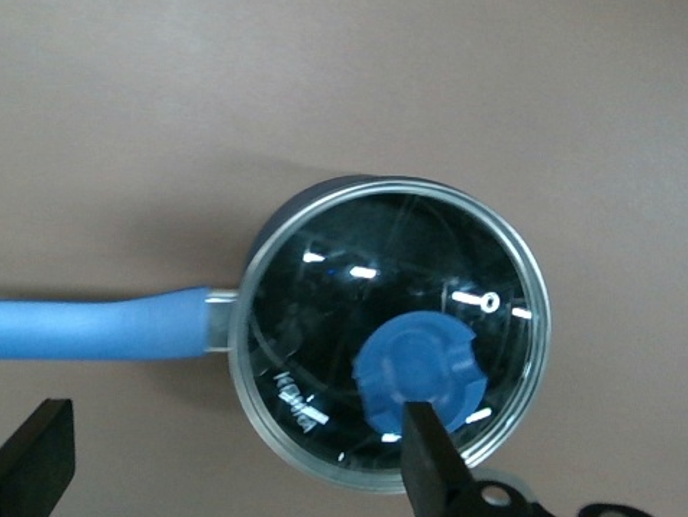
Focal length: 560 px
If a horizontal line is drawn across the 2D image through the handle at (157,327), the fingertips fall below it.
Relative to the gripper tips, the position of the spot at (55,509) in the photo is lower.
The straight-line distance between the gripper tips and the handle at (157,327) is 5.2 in.
